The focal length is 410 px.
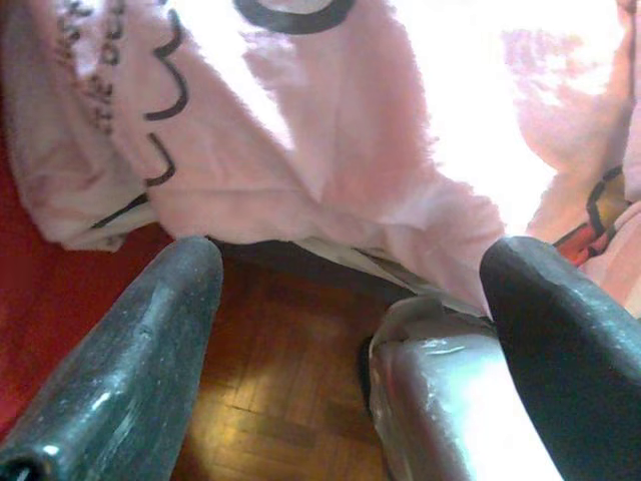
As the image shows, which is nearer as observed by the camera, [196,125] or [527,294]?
[527,294]

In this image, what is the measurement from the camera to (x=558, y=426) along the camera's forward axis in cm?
7.3

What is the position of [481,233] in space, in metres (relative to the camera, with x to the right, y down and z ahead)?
(0.078, -0.004, 0.199)

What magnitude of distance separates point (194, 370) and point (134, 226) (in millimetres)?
299

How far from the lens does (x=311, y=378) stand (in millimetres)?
685

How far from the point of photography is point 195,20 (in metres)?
0.208

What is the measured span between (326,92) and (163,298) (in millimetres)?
159

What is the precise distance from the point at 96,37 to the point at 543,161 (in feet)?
0.819

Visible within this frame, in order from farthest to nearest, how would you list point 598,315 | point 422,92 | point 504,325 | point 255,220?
point 255,220 > point 422,92 > point 504,325 > point 598,315

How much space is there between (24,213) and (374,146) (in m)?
0.278

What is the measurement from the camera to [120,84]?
0.775 feet

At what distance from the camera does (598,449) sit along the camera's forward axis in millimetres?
64

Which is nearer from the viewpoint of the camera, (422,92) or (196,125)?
(422,92)

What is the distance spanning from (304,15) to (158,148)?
0.393ft

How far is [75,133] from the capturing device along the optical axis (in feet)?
0.937

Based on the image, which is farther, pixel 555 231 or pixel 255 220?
pixel 255 220

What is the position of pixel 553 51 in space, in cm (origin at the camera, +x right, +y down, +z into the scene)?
(10.9, -9.0, 19.1)

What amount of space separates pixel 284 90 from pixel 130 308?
0.166 meters

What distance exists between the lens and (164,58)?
21.7 cm

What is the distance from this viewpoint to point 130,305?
0.222 feet

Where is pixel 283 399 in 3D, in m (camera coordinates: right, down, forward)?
(-0.063, 0.262, 0.677)

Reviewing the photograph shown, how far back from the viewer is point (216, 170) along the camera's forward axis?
0.804 ft

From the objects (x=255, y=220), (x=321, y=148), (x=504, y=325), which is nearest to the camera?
(x=504, y=325)
